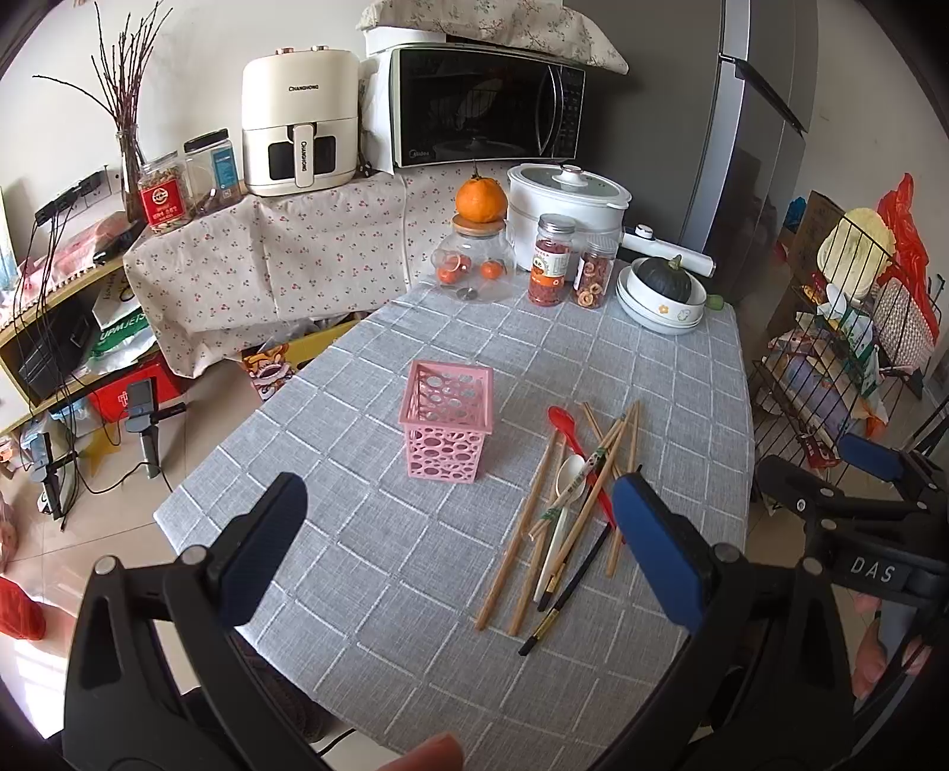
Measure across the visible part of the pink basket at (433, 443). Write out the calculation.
True size ≈ 11.4 cm
Opposite edges: (440, 479), (452, 364)
Apparent size = √((452 − 440)² + (479 − 364)²) = 116 px
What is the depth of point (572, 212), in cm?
53.0
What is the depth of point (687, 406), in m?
0.44
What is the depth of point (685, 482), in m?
0.36
